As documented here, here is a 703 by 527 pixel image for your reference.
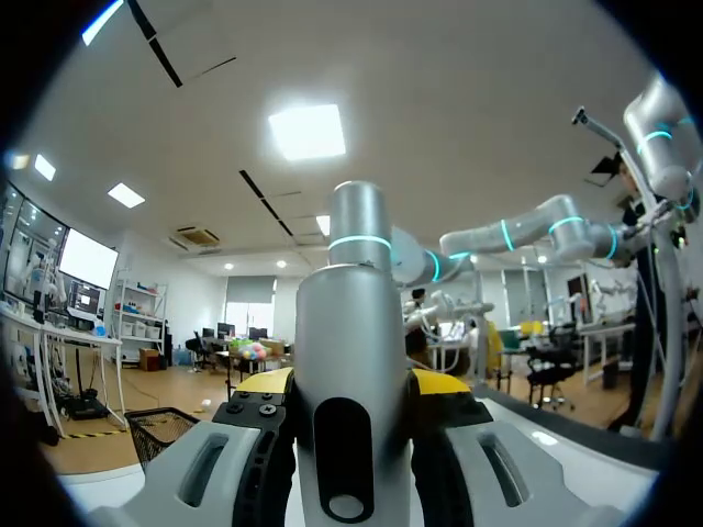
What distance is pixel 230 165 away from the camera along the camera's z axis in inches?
80.68

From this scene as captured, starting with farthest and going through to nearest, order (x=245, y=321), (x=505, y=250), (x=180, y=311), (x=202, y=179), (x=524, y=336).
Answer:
(x=245, y=321) > (x=180, y=311) > (x=524, y=336) > (x=202, y=179) > (x=505, y=250)

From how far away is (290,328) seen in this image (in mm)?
4916

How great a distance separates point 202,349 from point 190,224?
100.27 inches

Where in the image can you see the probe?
[349,374]

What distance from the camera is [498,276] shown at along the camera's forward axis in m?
4.877

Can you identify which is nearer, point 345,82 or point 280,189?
point 345,82

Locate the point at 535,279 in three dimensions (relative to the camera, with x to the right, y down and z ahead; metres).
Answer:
(3.985, 0.171, 4.085)

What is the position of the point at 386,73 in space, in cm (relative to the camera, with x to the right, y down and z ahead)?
(21.4, -146.5, 123.7)

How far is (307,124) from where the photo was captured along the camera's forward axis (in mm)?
1628

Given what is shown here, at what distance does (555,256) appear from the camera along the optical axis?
12.819 feet

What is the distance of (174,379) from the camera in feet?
8.513

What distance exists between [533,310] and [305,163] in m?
4.920

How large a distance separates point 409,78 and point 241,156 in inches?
68.78

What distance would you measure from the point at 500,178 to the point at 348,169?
1834 mm

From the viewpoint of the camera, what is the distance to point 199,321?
4.635 metres

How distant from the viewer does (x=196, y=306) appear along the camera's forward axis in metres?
4.586

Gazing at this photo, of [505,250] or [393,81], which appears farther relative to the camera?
[393,81]
